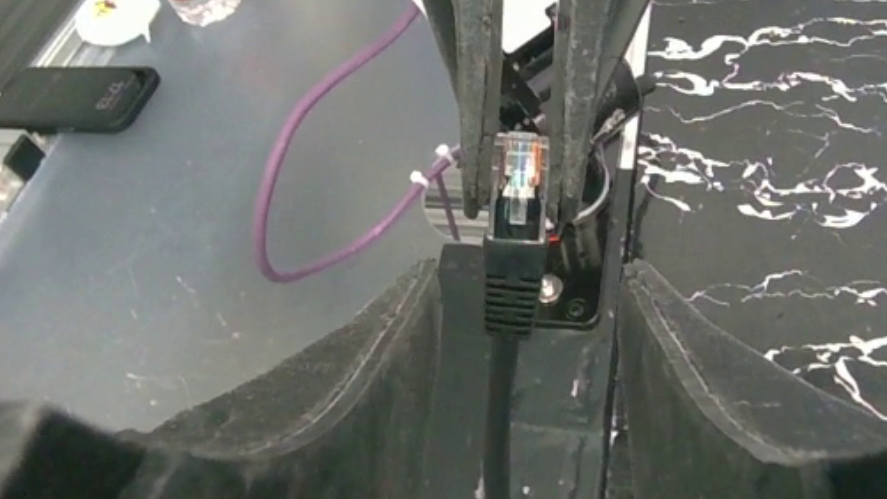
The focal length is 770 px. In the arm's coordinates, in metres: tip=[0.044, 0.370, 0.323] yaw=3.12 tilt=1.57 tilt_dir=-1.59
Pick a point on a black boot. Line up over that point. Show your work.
Black boot: at (512, 268)
Where the gripper would land: (504, 291)
Offset right in the picture ≈ 0.002 m
Offset up in the picture ≈ 0.005 m
Picture right, in the arm's axes = (cos(yaw), sin(yaw)) = (cos(3.12), sin(3.12)) = (-1.000, 0.022)
Picture up, in the arm's axes = (-sin(yaw), cos(yaw)) = (-0.022, -1.000)
Move = offset right × picture right + offset up × picture up = 0.002 × (-1.000, 0.022) + 0.005 × (-0.022, -1.000) = (-0.002, -0.005) m
Goal = tip + move = (0.044, 0.370) + (-0.002, -0.005) = (0.042, 0.365) m
Length of the move = √((-0.002)² + (-0.005)²) = 0.005 m
Lined up before the move (within 0.02 m)? 0.005 < 0.02, so yes
